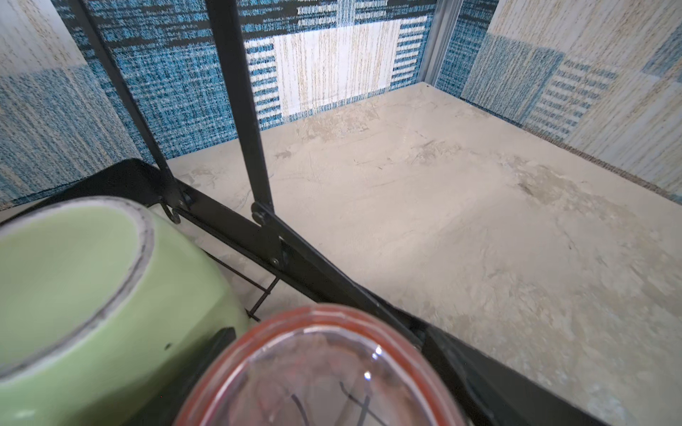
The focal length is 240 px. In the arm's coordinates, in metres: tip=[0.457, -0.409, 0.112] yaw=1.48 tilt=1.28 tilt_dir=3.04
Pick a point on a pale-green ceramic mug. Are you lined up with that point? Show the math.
Pale-green ceramic mug: at (114, 296)
Spot straight below the gripper: (330, 341)
Error right in the image ≈ -0.061 m
Error up in the image ≈ -0.003 m
Image right, in the arm's axes = (cos(yaw), sin(yaw)) = (cos(1.48), sin(1.48)) = (0.091, 0.996)
Image up, in the arm's axes = (-sin(yaw), cos(yaw)) = (-0.996, 0.091)
Move = error right * image right + error up * image up = -0.061 * (0.091, 0.996) + (-0.003) * (-0.996, 0.091) = (-0.003, -0.061) m
New position = tip + move = (0.457, -0.409) + (-0.003, -0.061) = (0.454, -0.470) m
Distance to move = sqrt((-0.003)^2 + (-0.061)^2) = 0.061 m
Lined up (within 0.02 m)? 0.061 >= 0.02, so no
